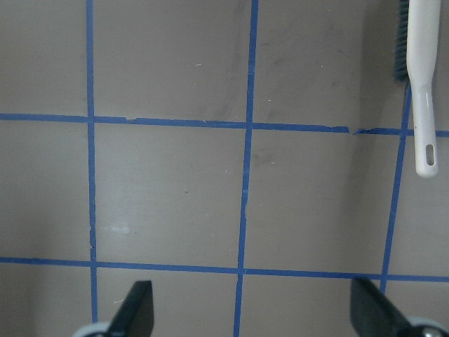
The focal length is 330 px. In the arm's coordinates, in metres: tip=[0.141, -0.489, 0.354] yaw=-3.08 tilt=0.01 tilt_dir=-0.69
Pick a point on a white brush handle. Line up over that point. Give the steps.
White brush handle: pixel (423, 10)
Where the gripper would land: (237, 184)
Offset right in the picture: about 0.243 m
Offset up in the picture: about 0.231 m
Picture right, in the arm's axes = (cos(yaw), sin(yaw)) = (cos(-3.08), sin(-3.08)) = (-0.998, -0.062)
Picture up, in the arm's axes = (-sin(yaw), cos(yaw)) = (0.062, -0.998)
Move = offset right * picture right + offset up * picture up = 0.243 * (-0.998, -0.062) + 0.231 * (0.062, -0.998) = (-0.228, -0.246) m
Target = tip + move = (0.141, -0.489) + (-0.228, -0.246) = (-0.087, -0.735) m
Length of the move = sqrt((-0.228)^2 + (-0.246)^2) = 0.335 m
Already lined up (within 0.02 m)? 0.335 >= 0.02, so no
